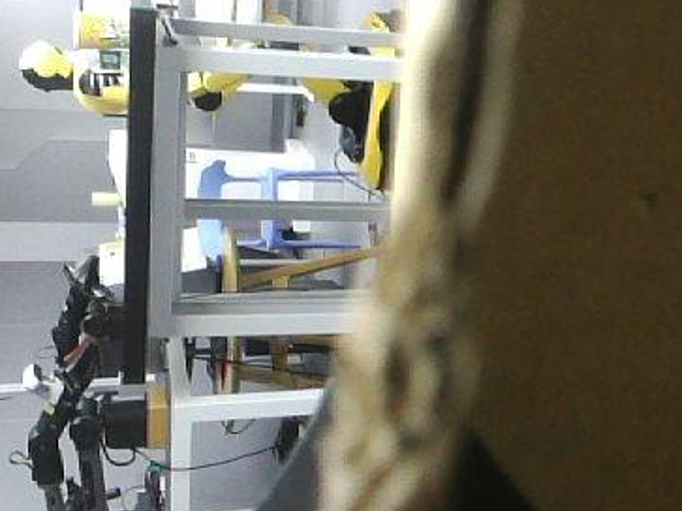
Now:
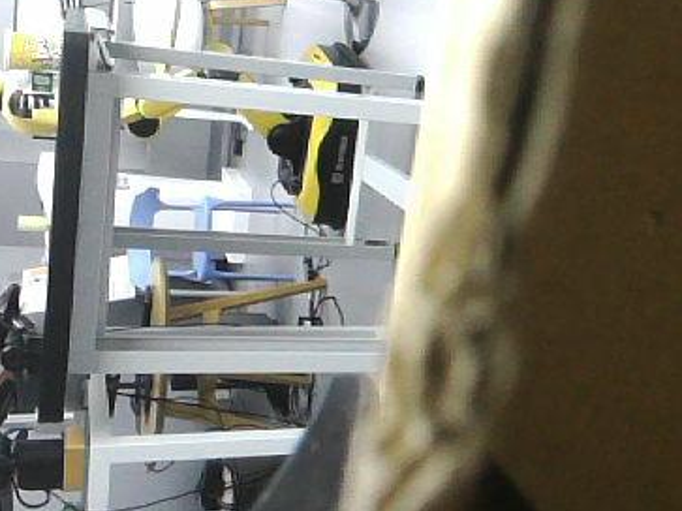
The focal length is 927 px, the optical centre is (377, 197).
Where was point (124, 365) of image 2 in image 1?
[200, 329]
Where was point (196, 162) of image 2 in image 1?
[259, 134]
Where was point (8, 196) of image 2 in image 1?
[82, 174]
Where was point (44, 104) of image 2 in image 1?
[113, 82]
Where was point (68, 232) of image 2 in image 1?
[142, 205]
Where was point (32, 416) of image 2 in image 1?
[116, 379]
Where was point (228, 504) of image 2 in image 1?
hidden
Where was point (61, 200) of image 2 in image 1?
[134, 175]
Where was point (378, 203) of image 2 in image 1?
hidden
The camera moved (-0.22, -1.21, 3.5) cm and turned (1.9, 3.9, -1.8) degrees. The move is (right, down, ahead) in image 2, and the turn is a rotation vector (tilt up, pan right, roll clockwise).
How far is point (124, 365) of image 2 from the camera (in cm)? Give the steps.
Match in image 1: (200, 329)
Lens distortion: small
With the camera's turn undone = (200, 329) rotated by (-1.9, -3.9, 1.8) degrees = (128, 356)
Disparity in y = 356 - 365 = -9 px, too small to triangulate
Estimated depth ≈ 200.2 cm
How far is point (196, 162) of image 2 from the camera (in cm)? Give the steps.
Match in image 1: (259, 134)
Lens distortion: small
With the camera's turn undone = (259, 134) rotated by (-1.9, -3.9, 1.8) degrees = (196, 160)
Disparity in y = 160 - 162 = -2 px, too small to triangulate
Estimated depth ≈ 587.9 cm
